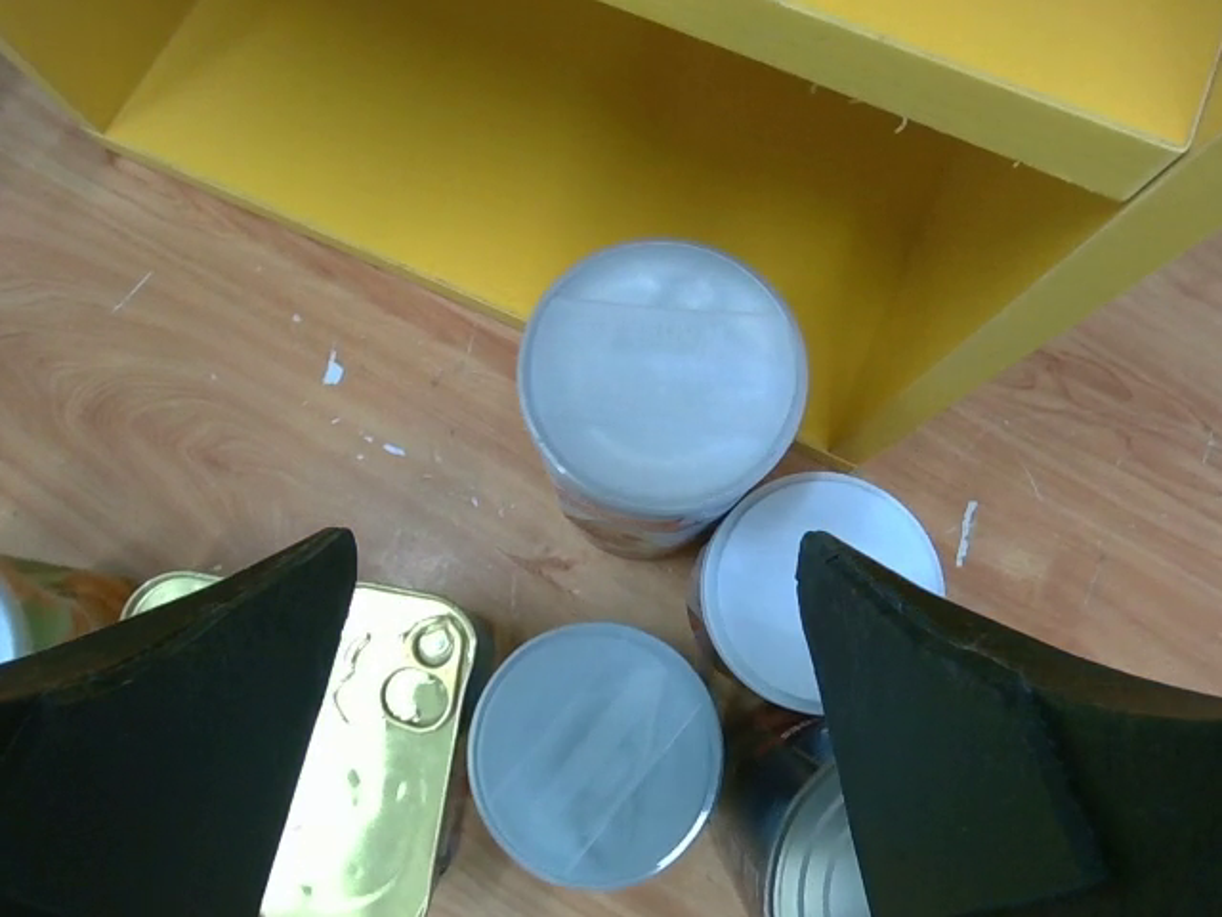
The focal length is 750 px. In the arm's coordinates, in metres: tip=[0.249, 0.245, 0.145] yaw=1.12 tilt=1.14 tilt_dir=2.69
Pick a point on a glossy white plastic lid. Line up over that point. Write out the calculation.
Glossy white plastic lid: pixel (749, 587)
Where the gripper would land: (588, 600)
Offset right in the picture ≈ 0.046 m
Offset up in the picture ≈ -0.002 m
Picture right, in the arm's axes = (cos(yaw), sin(yaw)) = (cos(1.12), sin(1.12)) = (0.436, 0.900)
Picture up, in the arm's axes = (-sin(yaw), cos(yaw)) = (-0.900, 0.436)
Move = offset right × picture right + offset up × picture up = 0.046 × (0.436, 0.900) + (-0.002) × (-0.900, 0.436) = (0.022, 0.041) m
New position = tip + move = (0.249, 0.245) + (0.022, 0.041) = (0.271, 0.286) m
Length of the move = √(0.022² + 0.041²) = 0.047 m
Lined up before the move (within 0.02 m)? 0.047 ≥ 0.02, so no
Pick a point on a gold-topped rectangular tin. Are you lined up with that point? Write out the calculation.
Gold-topped rectangular tin: pixel (367, 830)
Where the gripper would land: (588, 600)
Offset right in the picture ≈ -0.062 m
Offset up in the picture ≈ -0.069 m
Picture right, in the arm's axes = (cos(yaw), sin(yaw)) = (cos(1.12), sin(1.12)) = (0.436, 0.900)
Picture up, in the arm's axes = (-sin(yaw), cos(yaw)) = (-0.900, 0.436)
Move = offset right × picture right + offset up × picture up = -0.062 × (0.436, 0.900) + (-0.069) × (-0.900, 0.436) = (0.035, -0.086) m
New position = tip + move = (0.249, 0.245) + (0.035, -0.086) = (0.284, 0.159) m
Length of the move = √(0.035² + (-0.086)²) = 0.093 m
Lined up (within 0.02 m)? 0.093 ≥ 0.02, so no
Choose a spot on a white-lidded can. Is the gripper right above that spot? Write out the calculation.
White-lidded can: pixel (663, 358)
Where the gripper would land: (588, 600)
Offset right in the picture ≈ 0.019 m
Offset up in the picture ≈ 0.045 m
Picture right, in the arm's axes = (cos(yaw), sin(yaw)) = (cos(1.12), sin(1.12)) = (0.436, 0.900)
Picture up, in the arm's axes = (-sin(yaw), cos(yaw)) = (-0.900, 0.436)
Move = offset right × picture right + offset up × picture up = 0.019 × (0.436, 0.900) + 0.045 × (-0.900, 0.436) = (-0.032, 0.037) m
New position = tip + move = (0.249, 0.245) + (-0.032, 0.037) = (0.217, 0.282) m
Length of the move = √((-0.032)² + 0.037²) = 0.049 m
Lined up (within 0.02 m)? 0.049 ≥ 0.02, so no
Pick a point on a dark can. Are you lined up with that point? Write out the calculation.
Dark can: pixel (783, 839)
Where the gripper would land: (588, 600)
Offset right in the picture ≈ 0.045 m
Offset up in the picture ≈ -0.058 m
Picture right, in the arm's axes = (cos(yaw), sin(yaw)) = (cos(1.12), sin(1.12)) = (0.436, 0.900)
Picture up, in the arm's axes = (-sin(yaw), cos(yaw)) = (-0.900, 0.436)
Move = offset right × picture right + offset up × picture up = 0.045 × (0.436, 0.900) + (-0.058) × (-0.900, 0.436) = (0.072, 0.015) m
New position = tip + move = (0.249, 0.245) + (0.072, 0.015) = (0.321, 0.260) m
Length of the move = √(0.072² + 0.015²) = 0.074 m
Lined up (within 0.02 m)? 0.074 ≥ 0.02, so no
